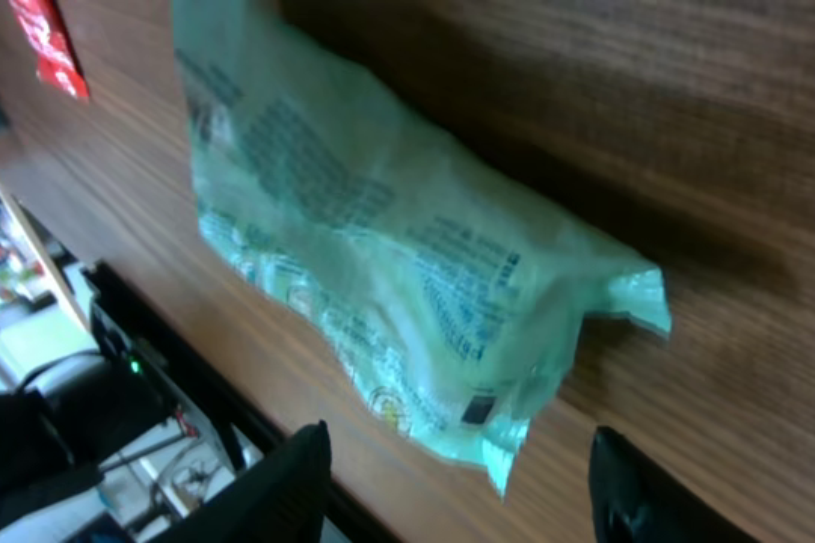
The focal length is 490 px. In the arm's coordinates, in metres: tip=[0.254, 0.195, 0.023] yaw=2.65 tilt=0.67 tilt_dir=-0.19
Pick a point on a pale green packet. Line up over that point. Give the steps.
Pale green packet: at (444, 273)
Going straight down, the gripper lands at: (472, 433)
Offset right in the picture ≈ -0.009 m
Offset up in the picture ≈ 0.035 m
Picture right, in the arm's axes = (cos(yaw), sin(yaw)) = (cos(2.65), sin(2.65)) = (-0.882, 0.472)
Picture up, in the arm's axes = (-sin(yaw), cos(yaw)) = (-0.472, -0.882)
Move = offset right · picture right + offset up · picture up = -0.009 · (-0.882, 0.472) + 0.035 · (-0.472, -0.882) = (-0.009, -0.035) m
Target = tip + move = (0.254, 0.195) + (-0.009, -0.035) = (0.245, 0.160) m
Distance to move = √((-0.009)² + (-0.035)²) = 0.036 m
Lined up before the move (within 0.02 m)? 0.036 ≥ 0.02, so no
